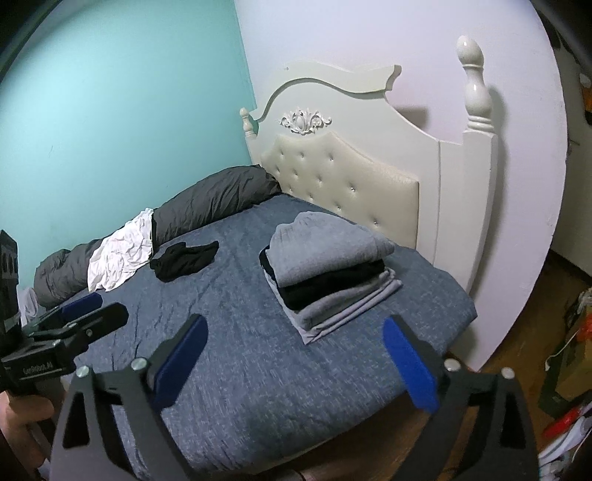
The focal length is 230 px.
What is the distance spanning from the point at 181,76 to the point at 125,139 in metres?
0.550

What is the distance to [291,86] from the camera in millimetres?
728

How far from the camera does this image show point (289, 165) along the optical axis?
1.051 m

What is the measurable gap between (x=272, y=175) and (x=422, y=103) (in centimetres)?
93.9

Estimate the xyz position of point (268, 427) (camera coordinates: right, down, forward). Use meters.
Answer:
(-0.048, 0.313, 0.322)

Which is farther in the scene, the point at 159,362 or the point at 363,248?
the point at 363,248

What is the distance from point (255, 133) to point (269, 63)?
20.60 inches

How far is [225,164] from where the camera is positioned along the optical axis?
1.440 meters

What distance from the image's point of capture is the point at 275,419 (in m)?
0.334

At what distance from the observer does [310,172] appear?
0.918 metres

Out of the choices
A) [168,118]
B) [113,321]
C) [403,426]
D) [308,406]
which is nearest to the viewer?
[113,321]

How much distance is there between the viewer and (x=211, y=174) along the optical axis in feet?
4.659

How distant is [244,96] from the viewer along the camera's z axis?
4.170 feet

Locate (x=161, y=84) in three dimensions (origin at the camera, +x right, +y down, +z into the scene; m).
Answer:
(-0.870, -1.108, 0.973)

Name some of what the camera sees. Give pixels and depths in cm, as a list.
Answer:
- crumpled black garment (185, 261): 83.7 cm

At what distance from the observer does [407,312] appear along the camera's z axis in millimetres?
445

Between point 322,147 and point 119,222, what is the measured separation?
4.521 ft

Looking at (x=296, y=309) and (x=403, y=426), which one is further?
(x=403, y=426)
